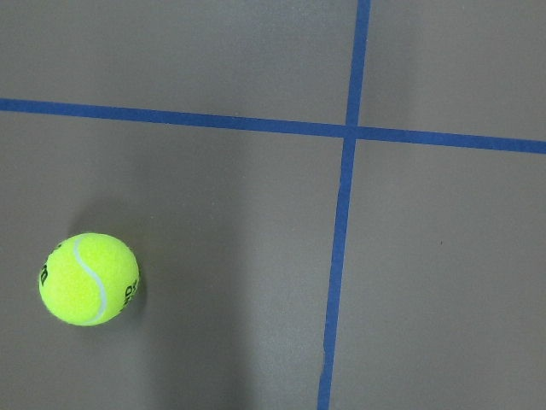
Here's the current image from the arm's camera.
**Question:** Depth check: which is nearer the camera, the point at <151, 231> or the felt ball at <89, 278>?
**Answer:** felt ball at <89, 278>

**Question:** How far would I have to move to get from the felt ball at <89, 278> to the point at <31, 126> in a straight line? Use m.
**Answer:** 0.148

**Question:** How far back from the lens is the point at <527, 103>? Use m.
**Answer:** 0.315

**Question:** the depth at the point at <514, 100>? Use m.
**Answer:** 0.315

**Question:** How far off is the point at <31, 126> from whoever took this picture? Use m.
**Answer:** 0.327

